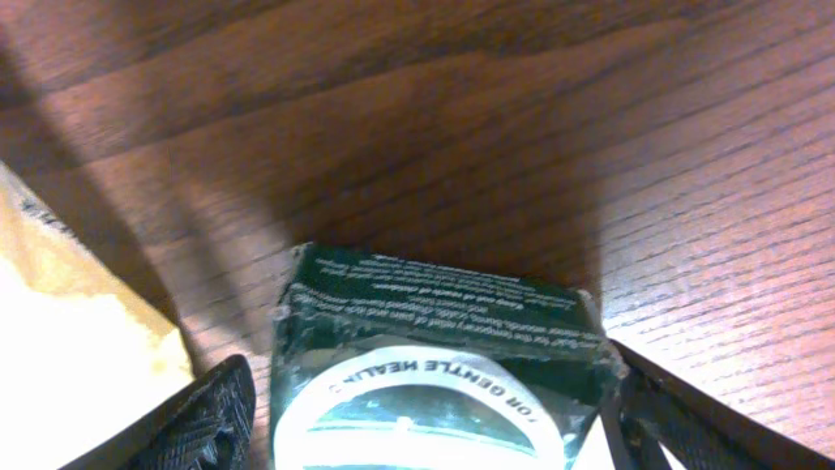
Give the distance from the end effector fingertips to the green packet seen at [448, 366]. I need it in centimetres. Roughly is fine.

3 cm

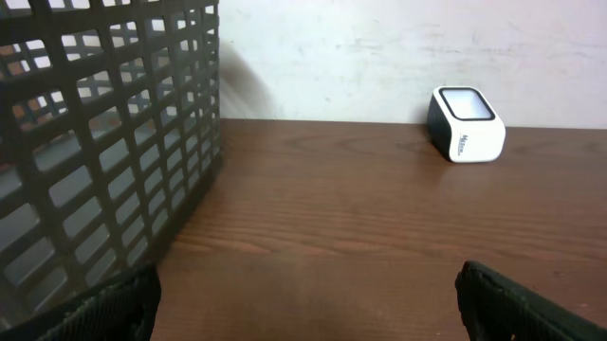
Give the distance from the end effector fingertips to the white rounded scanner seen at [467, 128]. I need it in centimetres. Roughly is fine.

44 cm

